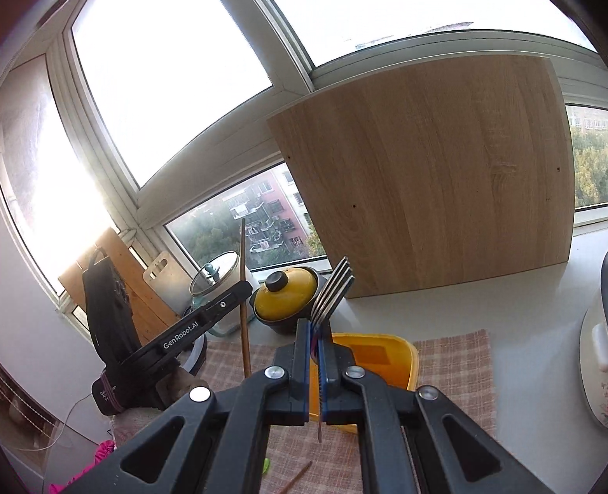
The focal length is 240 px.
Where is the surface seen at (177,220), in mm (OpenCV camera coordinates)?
(-451, -101, 763)

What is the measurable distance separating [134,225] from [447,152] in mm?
949

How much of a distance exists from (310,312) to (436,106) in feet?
1.44

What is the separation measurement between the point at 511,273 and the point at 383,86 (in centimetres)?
42.9

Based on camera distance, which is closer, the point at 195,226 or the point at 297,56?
the point at 297,56

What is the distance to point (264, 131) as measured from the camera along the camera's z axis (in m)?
0.42

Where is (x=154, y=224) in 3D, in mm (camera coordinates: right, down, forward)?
(-518, -87, 710)

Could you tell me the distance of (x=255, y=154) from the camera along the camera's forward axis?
1.509 ft

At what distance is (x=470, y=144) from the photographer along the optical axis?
285 mm

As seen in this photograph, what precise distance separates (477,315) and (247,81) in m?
0.63

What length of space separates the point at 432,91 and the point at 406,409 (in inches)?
15.46

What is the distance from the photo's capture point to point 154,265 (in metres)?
0.75

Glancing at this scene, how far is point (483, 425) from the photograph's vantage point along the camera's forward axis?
18.6cm

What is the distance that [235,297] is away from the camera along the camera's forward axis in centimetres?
21.7

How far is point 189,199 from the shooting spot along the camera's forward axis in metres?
0.59

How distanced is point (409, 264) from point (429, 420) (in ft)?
1.39

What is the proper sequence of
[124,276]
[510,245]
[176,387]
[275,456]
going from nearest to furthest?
[176,387], [275,456], [510,245], [124,276]

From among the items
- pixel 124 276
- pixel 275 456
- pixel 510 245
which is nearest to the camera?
pixel 275 456

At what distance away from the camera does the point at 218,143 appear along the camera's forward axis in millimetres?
471

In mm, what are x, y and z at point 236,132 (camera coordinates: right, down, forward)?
(-140, -239, 443)

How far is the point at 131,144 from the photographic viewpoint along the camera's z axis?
57.4cm

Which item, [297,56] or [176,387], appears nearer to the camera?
[176,387]

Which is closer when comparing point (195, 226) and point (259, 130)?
point (259, 130)
